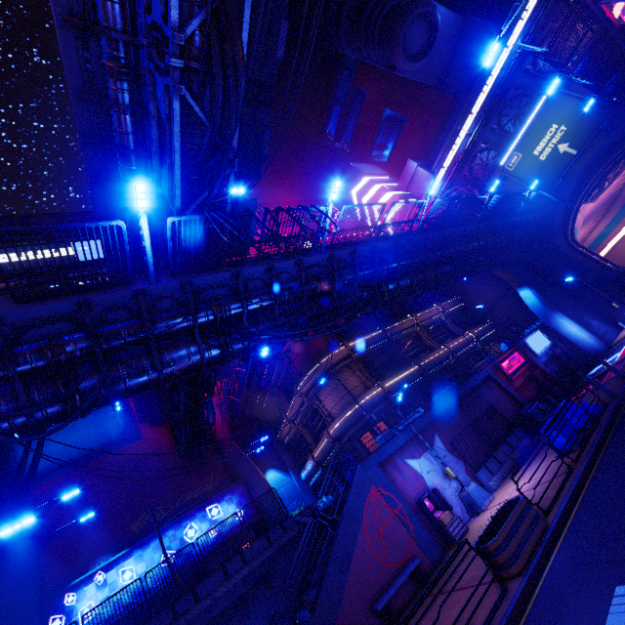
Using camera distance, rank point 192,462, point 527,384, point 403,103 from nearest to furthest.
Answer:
point 527,384
point 192,462
point 403,103

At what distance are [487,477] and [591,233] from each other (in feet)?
193

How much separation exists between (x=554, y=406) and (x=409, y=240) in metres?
16.6

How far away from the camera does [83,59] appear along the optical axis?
1047 cm

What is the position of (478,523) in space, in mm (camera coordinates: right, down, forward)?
(6956, 8885, 13133)

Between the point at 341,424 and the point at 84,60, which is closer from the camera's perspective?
the point at 84,60

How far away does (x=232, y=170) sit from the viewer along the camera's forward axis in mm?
11312

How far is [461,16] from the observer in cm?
4094

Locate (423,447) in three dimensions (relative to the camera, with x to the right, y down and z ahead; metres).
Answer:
(5.91, 7.22, 16.67)

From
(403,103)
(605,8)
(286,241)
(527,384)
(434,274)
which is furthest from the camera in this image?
(403,103)

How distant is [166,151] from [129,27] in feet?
12.4

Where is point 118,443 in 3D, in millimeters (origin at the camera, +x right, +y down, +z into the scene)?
(-15595, 10567, 25141)

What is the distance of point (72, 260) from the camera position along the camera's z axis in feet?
116

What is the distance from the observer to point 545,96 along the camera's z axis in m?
28.5

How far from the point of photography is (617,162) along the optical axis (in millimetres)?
30766

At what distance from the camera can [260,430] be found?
3488cm

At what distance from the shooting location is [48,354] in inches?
349

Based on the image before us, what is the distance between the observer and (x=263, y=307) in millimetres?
13164

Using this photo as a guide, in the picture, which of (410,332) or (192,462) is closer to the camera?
(192,462)

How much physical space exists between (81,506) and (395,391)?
24.2 m

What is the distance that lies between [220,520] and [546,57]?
32392 millimetres

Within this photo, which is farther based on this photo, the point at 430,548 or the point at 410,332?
the point at 410,332

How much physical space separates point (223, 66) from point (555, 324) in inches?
1240
